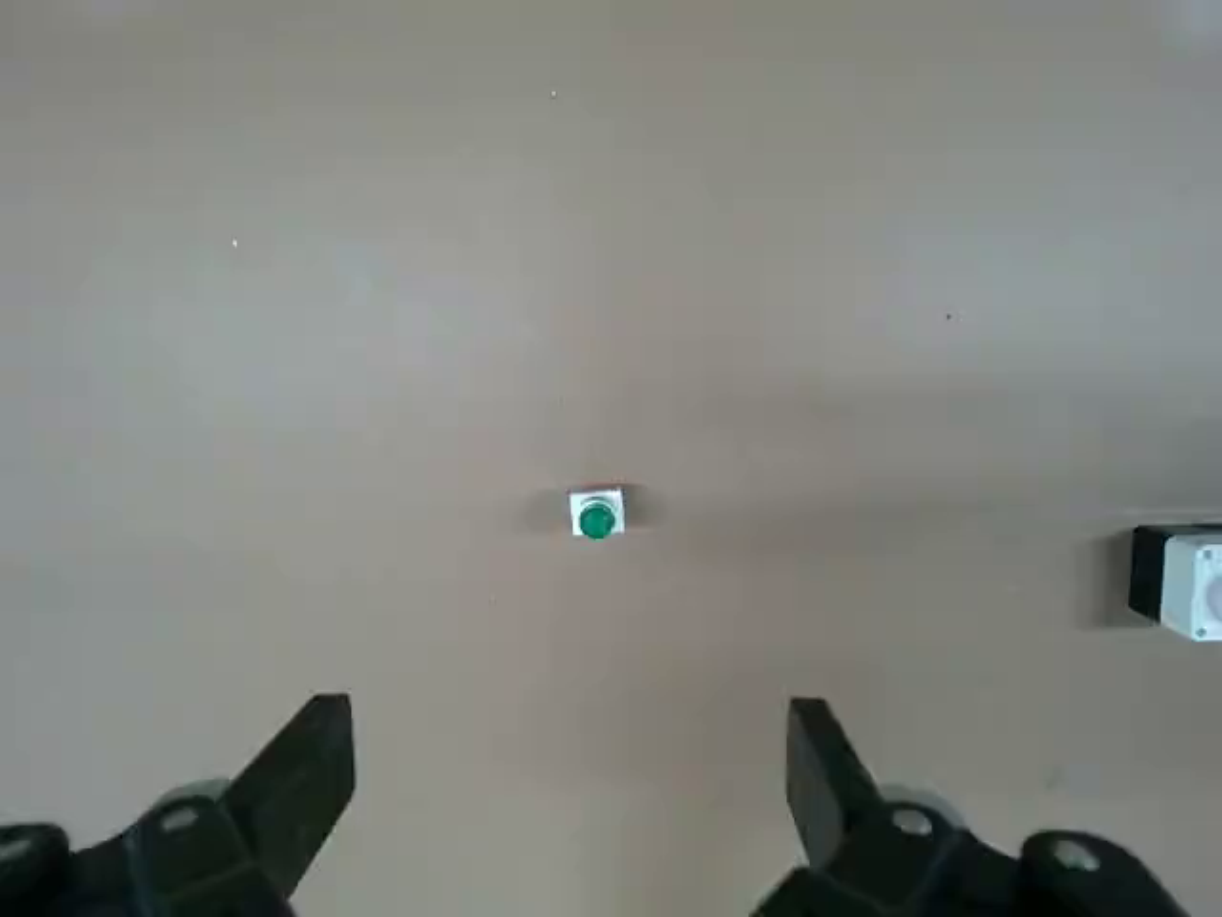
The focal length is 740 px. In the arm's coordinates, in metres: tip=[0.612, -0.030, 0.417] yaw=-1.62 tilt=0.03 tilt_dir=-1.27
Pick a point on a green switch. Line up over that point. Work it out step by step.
Green switch: at (594, 516)
Spot straight below the gripper: (598, 472)
Error right in the image: about -0.002 m
Error up in the image: about -0.022 m
Image right, in the arm's axes = (cos(yaw), sin(yaw)) = (cos(-1.62), sin(-1.62)) = (-0.049, -0.999)
Image up, in the arm's axes = (-sin(yaw), cos(yaw)) = (0.999, -0.049)
Move = error right * image right + error up * image up = -0.002 * (-0.049, -0.999) + (-0.022) * (0.999, -0.049) = (-0.022, 0.003) m
Target = tip + move = (0.612, -0.030) + (-0.022, 0.003) = (0.590, -0.027) m
Length of the move = sqrt((-0.022)^2 + 0.003^2) = 0.022 m
Lined up to begin with (within 0.02 m)? 0.022 >= 0.02, so no
